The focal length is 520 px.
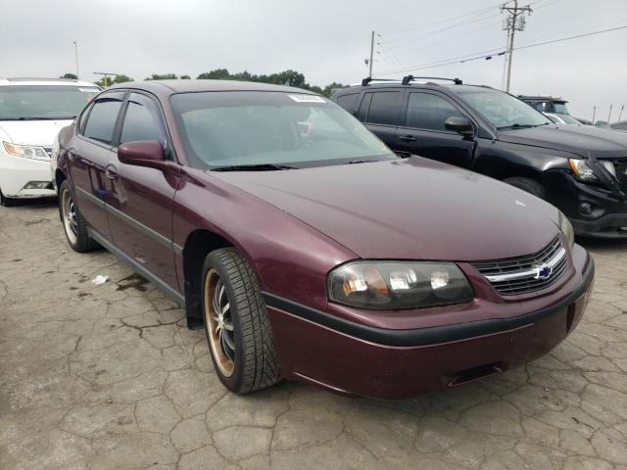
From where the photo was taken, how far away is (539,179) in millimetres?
4969

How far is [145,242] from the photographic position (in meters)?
3.13

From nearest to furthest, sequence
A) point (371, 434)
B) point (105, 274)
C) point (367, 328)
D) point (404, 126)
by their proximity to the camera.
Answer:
point (367, 328) → point (371, 434) → point (105, 274) → point (404, 126)

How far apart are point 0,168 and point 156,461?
5.54 m

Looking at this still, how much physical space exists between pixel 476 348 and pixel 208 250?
4.70 ft

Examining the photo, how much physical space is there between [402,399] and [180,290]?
1429mm

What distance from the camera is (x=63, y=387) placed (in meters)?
2.56

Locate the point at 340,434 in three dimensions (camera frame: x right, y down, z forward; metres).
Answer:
(0.12, 0.86, 2.21)

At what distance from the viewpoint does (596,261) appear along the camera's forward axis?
4574 millimetres

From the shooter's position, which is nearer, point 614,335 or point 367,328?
point 367,328

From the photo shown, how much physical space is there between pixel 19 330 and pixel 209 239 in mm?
1509

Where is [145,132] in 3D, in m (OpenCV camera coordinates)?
(-1.06, -0.64, 3.24)

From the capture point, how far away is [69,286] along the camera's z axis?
3.90m

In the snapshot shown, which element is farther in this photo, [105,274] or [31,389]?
[105,274]

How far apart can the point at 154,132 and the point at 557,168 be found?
3.67 metres

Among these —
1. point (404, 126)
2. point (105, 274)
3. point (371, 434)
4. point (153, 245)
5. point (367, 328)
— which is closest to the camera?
point (367, 328)

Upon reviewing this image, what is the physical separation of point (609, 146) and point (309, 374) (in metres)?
4.27

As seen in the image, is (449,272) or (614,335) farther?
(614,335)

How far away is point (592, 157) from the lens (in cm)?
477

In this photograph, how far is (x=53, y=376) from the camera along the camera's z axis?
265 centimetres

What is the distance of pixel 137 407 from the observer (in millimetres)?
2391

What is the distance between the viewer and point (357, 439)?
2.18m

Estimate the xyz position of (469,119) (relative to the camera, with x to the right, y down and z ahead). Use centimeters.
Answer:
(167, -123, 551)
